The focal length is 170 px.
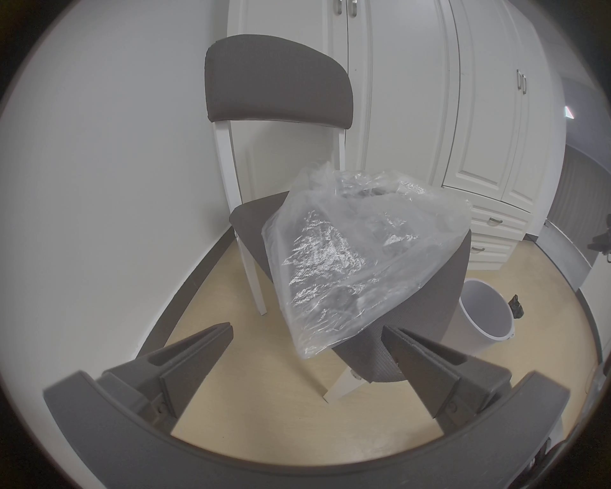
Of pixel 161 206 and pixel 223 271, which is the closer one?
pixel 161 206

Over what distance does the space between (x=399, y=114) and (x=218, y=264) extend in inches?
39.87

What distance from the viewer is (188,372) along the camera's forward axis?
0.164ft

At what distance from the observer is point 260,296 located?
530 millimetres

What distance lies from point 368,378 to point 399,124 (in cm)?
63.8

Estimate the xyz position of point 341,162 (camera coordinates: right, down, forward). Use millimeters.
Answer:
(114, -255, 465)

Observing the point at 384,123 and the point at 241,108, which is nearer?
the point at 241,108

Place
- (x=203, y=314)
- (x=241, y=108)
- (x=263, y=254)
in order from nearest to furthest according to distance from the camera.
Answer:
(x=263, y=254), (x=241, y=108), (x=203, y=314)

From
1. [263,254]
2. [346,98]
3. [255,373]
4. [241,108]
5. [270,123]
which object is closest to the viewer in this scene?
[263,254]

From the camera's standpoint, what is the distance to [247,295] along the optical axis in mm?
655

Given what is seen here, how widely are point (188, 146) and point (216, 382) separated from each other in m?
0.874

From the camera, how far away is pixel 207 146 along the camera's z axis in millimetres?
644

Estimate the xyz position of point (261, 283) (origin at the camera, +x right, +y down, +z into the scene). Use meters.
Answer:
(-0.194, 0.168, 0.713)

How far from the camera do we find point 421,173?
19.38 inches

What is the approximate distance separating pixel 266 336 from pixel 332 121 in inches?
27.03

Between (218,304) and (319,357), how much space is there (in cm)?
44.6

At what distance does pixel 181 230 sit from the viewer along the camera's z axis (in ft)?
1.873

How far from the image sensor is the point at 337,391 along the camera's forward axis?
22.1 cm

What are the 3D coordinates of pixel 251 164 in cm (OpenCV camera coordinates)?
(-19.7, -29.9, 55.3)

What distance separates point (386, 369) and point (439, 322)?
0.068 meters

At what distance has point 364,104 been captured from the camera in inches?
15.63

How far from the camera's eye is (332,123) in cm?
37.2
